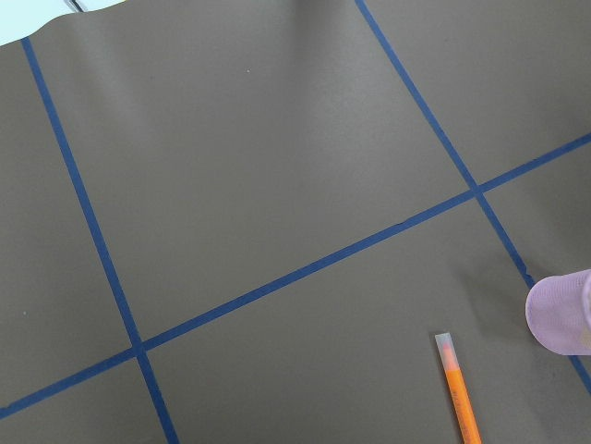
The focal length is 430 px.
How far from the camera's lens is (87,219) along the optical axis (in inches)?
18.28

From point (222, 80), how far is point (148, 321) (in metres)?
0.29

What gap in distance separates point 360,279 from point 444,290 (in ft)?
0.30

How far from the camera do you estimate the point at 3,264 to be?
1.474 feet

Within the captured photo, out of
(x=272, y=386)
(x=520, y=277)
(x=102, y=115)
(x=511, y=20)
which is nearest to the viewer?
(x=272, y=386)

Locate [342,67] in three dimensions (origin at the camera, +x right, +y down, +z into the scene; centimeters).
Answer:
(5.7, -19.1, 52.2)

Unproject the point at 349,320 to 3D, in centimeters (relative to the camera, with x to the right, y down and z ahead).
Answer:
(5.6, 10.1, 44.8)

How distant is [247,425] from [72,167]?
13.13 inches

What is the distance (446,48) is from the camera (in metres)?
0.53

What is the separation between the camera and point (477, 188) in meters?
0.49

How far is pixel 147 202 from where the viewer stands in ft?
1.55

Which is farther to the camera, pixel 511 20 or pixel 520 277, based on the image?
pixel 511 20

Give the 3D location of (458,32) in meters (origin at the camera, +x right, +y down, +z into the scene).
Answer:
(0.205, -0.241, 0.540)

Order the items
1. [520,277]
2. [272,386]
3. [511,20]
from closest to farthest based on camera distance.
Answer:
[272,386], [520,277], [511,20]

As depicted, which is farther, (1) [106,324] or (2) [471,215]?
(2) [471,215]

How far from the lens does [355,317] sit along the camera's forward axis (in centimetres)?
44.9

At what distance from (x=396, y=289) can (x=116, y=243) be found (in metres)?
0.30

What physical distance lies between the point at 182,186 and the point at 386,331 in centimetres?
27.1

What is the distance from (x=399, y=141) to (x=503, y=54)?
18.5cm

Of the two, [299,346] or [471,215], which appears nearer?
[299,346]

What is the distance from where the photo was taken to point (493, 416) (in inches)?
16.90

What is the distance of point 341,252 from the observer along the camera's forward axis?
46.5cm

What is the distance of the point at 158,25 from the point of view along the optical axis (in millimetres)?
527
